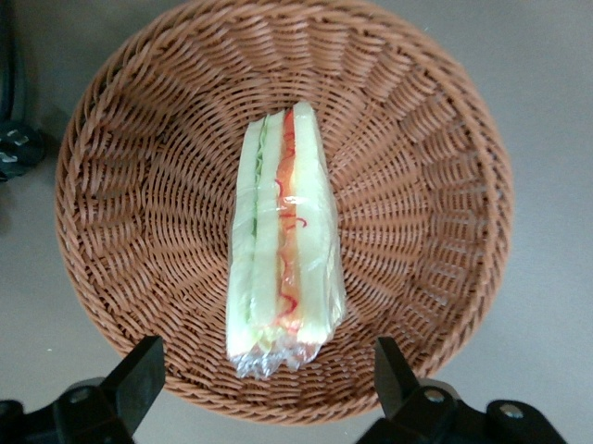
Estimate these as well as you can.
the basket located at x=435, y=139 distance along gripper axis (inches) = 3.4
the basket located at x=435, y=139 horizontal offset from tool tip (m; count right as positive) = +0.102
